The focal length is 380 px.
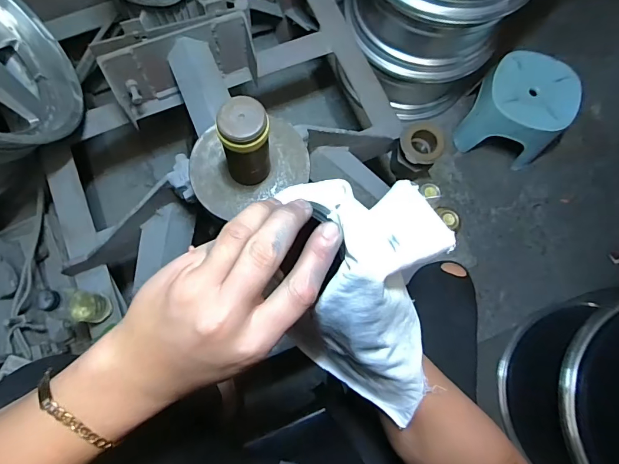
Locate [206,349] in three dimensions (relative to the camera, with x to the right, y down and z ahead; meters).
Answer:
(-0.055, 0.062, 0.198)

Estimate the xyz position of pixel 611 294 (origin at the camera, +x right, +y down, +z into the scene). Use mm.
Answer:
(763, 159, 1013)

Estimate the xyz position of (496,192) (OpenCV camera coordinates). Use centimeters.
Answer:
(53.5, -11.5, 113.0)

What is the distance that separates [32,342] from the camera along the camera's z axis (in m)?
0.69

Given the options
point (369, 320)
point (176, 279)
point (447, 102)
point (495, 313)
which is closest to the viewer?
point (176, 279)

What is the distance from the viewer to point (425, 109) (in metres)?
1.20

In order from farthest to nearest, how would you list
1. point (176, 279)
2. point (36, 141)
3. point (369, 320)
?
1. point (36, 141)
2. point (369, 320)
3. point (176, 279)

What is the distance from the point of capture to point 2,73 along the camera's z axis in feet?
2.16

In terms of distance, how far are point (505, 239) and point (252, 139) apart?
949 millimetres

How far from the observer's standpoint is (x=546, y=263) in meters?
1.07

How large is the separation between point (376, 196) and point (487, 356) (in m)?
0.59

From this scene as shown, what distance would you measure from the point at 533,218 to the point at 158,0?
1079 millimetres

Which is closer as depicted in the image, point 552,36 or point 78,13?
point 78,13

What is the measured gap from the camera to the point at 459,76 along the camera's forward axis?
1.04m

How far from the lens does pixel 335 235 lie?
0.738 ft

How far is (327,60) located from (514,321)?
92.3 centimetres

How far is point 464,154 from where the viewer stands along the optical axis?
3.733 feet

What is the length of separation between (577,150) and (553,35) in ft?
1.71

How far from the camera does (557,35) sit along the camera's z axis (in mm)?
1386

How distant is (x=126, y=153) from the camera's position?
1075 mm

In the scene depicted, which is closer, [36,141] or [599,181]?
[36,141]

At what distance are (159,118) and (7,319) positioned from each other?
649 millimetres

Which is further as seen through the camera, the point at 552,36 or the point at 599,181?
the point at 552,36
